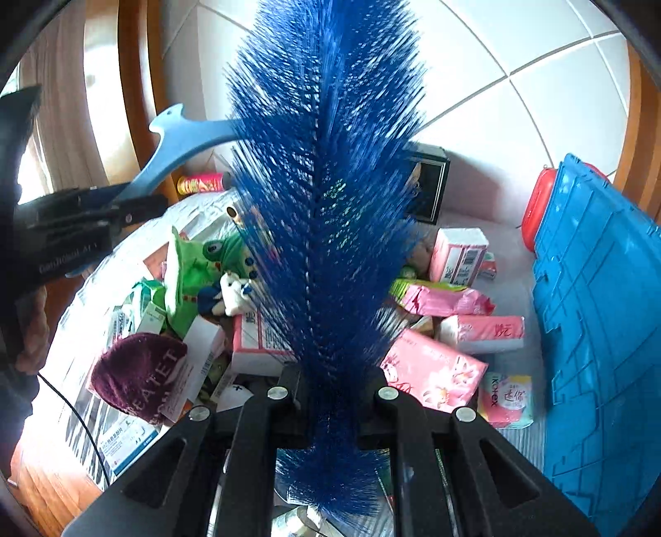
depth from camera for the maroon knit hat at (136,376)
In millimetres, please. Approximately 204 millimetres.
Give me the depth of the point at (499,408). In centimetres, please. Approximately 24.0 centimetres.
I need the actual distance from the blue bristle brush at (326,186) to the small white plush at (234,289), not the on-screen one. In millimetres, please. Approximately 254 millimetres.
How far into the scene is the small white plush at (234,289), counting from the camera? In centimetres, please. Approximately 29.2 centimetres.
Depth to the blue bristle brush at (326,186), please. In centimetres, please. Approximately 6.8 centimetres.
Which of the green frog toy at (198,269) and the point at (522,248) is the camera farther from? The point at (522,248).
